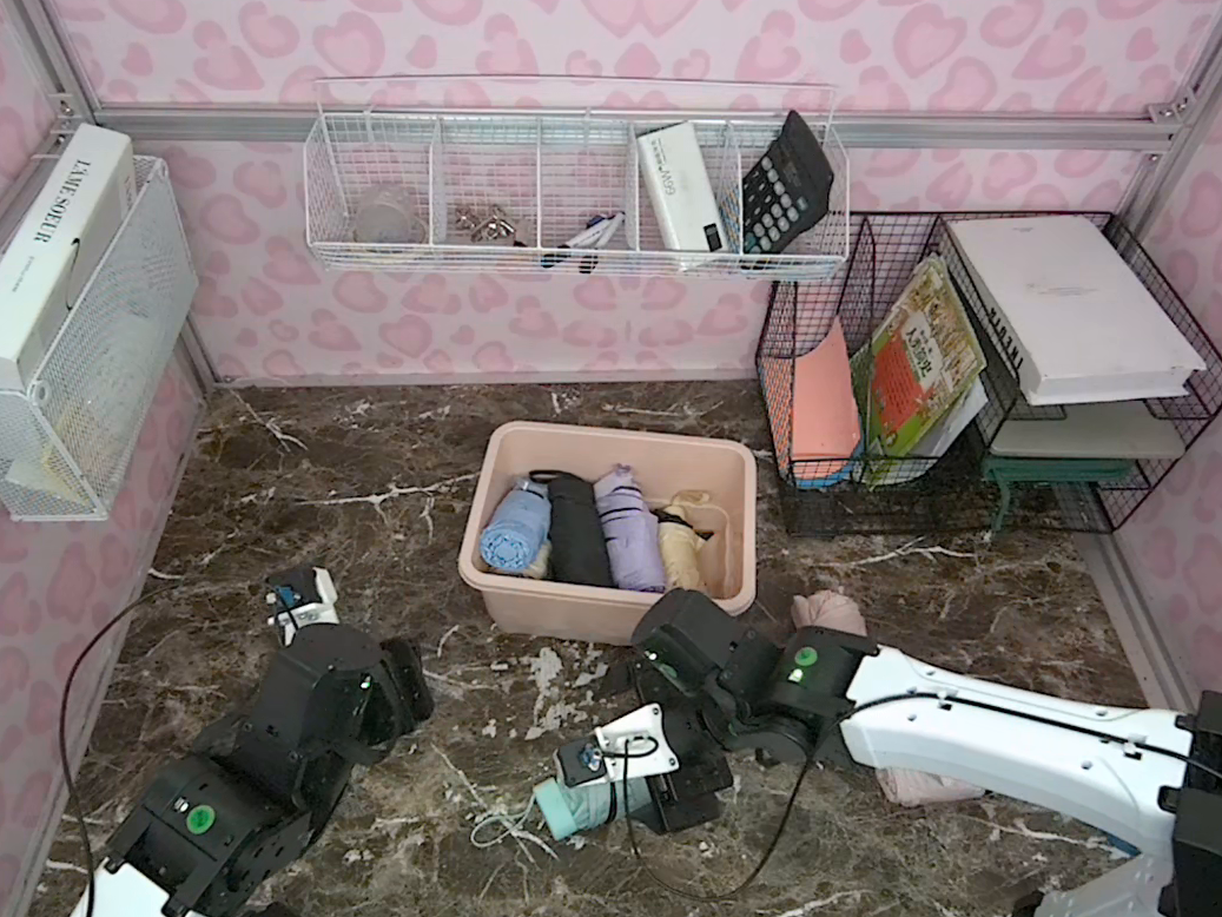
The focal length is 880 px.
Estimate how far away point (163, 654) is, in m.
0.97
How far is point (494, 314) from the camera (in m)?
1.19
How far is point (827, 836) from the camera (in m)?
0.84
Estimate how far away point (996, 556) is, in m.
1.04
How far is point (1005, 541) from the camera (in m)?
1.06
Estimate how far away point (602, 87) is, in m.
0.96
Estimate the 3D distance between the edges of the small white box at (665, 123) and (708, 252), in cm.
14.0
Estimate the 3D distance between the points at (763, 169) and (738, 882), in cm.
72.8
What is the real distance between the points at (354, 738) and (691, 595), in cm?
24.7
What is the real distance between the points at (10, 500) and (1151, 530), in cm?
123.4
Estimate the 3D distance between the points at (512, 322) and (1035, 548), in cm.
71.6
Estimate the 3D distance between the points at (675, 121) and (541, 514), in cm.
44.4
